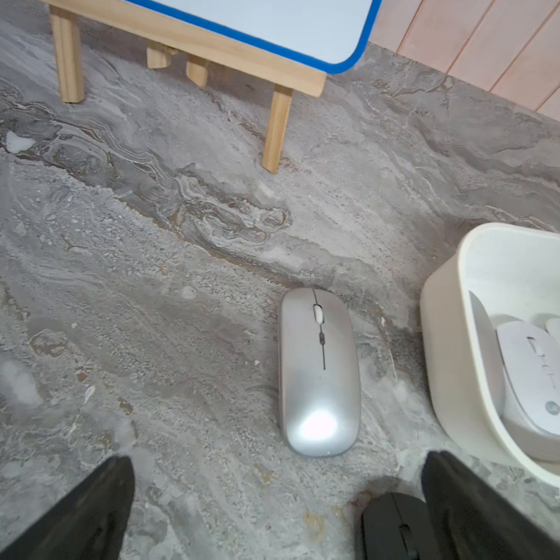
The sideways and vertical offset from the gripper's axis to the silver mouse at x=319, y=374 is 1.0 inches right and 2.1 inches down.
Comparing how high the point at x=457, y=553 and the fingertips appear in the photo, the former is lower.
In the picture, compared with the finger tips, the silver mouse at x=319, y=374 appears higher.
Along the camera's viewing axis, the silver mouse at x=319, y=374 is 8.1 inches out.
